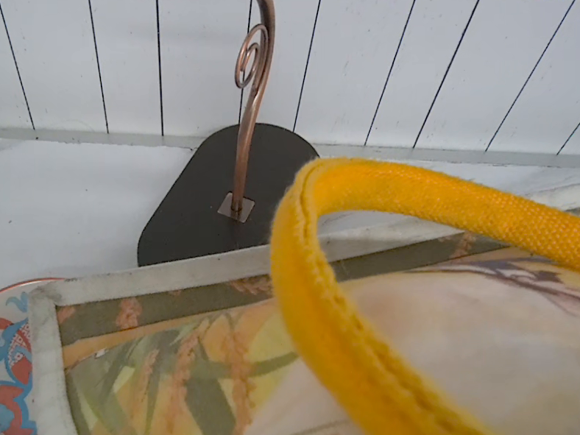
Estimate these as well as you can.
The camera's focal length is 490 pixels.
Measure how far the surface at (9, 306) and the surface at (0, 380) are from each other. Use mm.
approximately 45 millimeters
Given the surface at (121, 245) and the surface at (9, 306), return the one farther from the camera.
the surface at (121, 245)
Work out whether the surface at (0, 380) or the surface at (95, 182) is the more distant one.
the surface at (95, 182)
Let me know the depth of the surface at (132, 243). Use mm.
approximately 398 millimeters
What distance is there between the surface at (157, 125) and the surface at (121, 245), in mm?
approximately 144 millimeters
